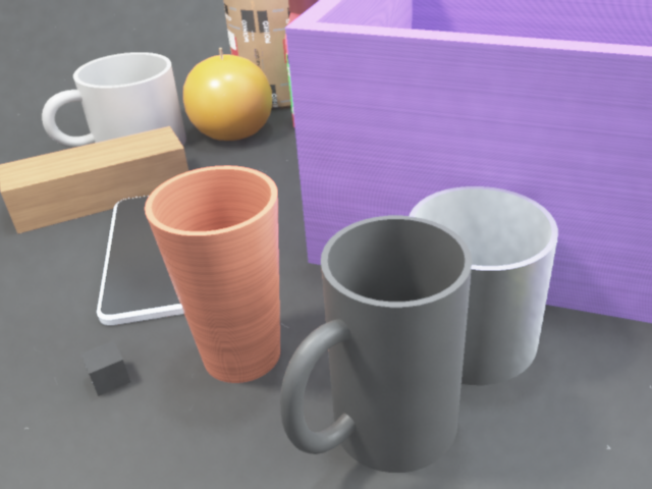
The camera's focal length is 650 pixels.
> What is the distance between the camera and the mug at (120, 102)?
57.6 cm
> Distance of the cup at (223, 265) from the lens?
32.4 cm
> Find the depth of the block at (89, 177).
52.8 cm
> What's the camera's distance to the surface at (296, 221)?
51.9 cm
